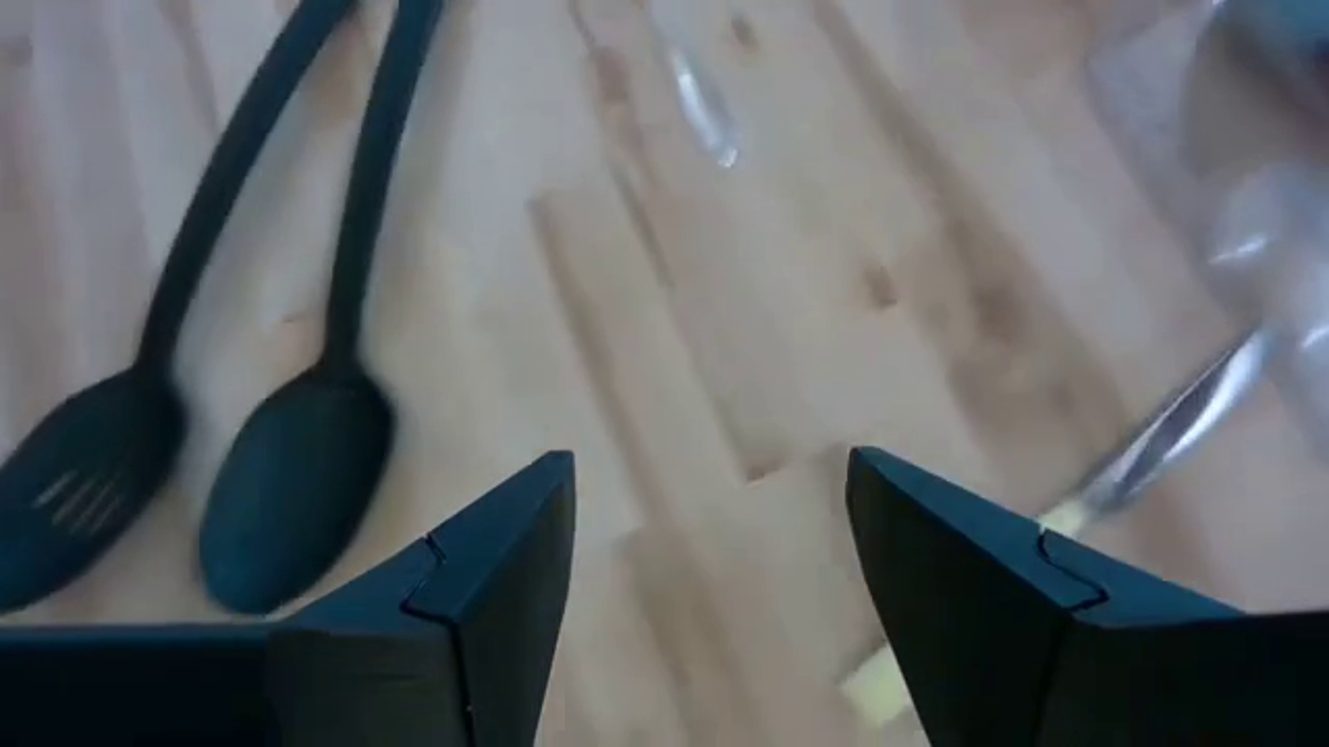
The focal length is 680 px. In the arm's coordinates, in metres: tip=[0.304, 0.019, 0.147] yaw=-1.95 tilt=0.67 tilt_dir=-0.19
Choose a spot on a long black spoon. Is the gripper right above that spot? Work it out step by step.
Long black spoon: pixel (306, 459)
Where the gripper would land: (748, 535)
Offset right in the image ≈ -0.169 m
Offset up in the image ≈ 0.027 m
Image right, in the arm's axes = (cos(yaw), sin(yaw)) = (cos(-1.95), sin(-1.95)) = (-0.370, -0.929)
Image up, in the arm's axes = (-sin(yaw), cos(yaw)) = (0.929, -0.370)
Move = offset right × image right + offset up × image up = -0.169 × (-0.370, -0.929) + 0.027 × (0.929, -0.370) = (0.088, 0.147) m
Target = tip + move = (0.304, 0.019) + (0.088, 0.147) = (0.392, 0.166) m
Distance to move = √(0.088² + 0.147²) = 0.171 m
Lined up (within 0.02 m)? 0.171 ≥ 0.02, so no
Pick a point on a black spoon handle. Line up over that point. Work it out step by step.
Black spoon handle: pixel (252, 111)
Where the gripper would land: (748, 535)
Offset right in the image ≈ -0.221 m
Offset up in the image ≈ 0.190 m
Image right, in the arm's axes = (cos(yaw), sin(yaw)) = (cos(-1.95), sin(-1.95)) = (-0.370, -0.929)
Image up, in the arm's axes = (-sin(yaw), cos(yaw)) = (0.929, -0.370)
Move = offset right × image right + offset up × image up = -0.221 × (-0.370, -0.929) + 0.190 × (0.929, -0.370) = (0.258, 0.135) m
Target = tip + move = (0.304, 0.019) + (0.258, 0.135) = (0.562, 0.154) m
Distance to move = √(0.258² + 0.135²) = 0.291 m
Lined up before the move (within 0.02 m)? 0.291 ≥ 0.02, so no
